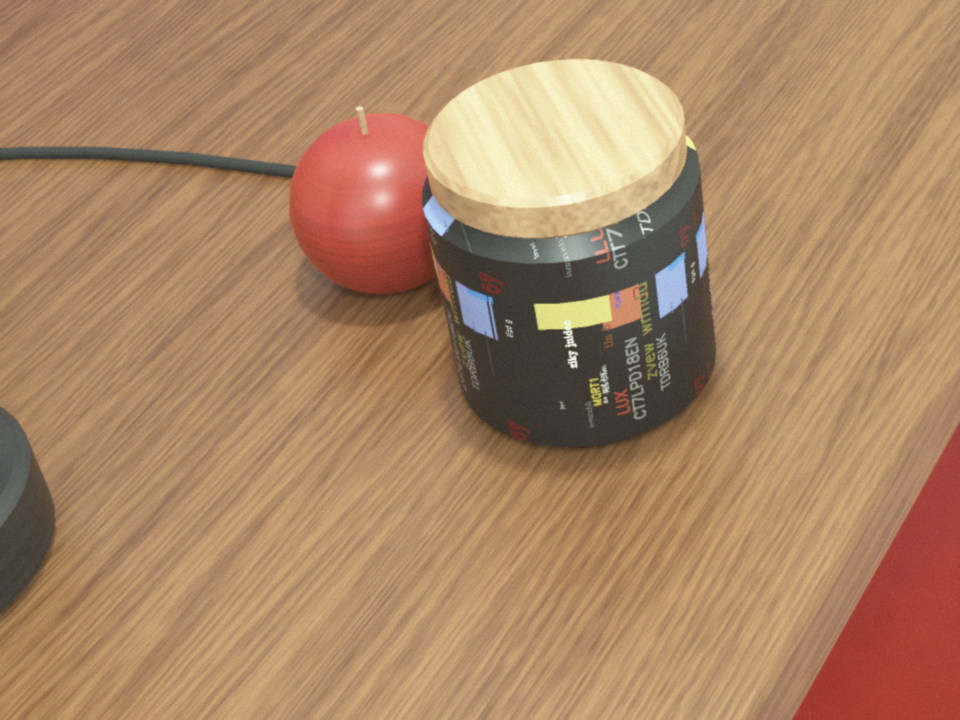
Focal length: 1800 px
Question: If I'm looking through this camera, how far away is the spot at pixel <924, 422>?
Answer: The spot at pixel <924, 422> sits about 58.4 cm away.

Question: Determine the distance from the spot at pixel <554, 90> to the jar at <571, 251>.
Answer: Roughly 6.5 cm in a straight line.

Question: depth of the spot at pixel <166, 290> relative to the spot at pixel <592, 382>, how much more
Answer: It's 13.1 cm farther away.

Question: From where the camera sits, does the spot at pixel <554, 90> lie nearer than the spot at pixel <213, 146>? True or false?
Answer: true

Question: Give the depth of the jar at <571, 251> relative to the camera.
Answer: I'd estimate 54.0 cm.

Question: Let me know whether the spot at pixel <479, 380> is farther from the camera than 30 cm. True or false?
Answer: true

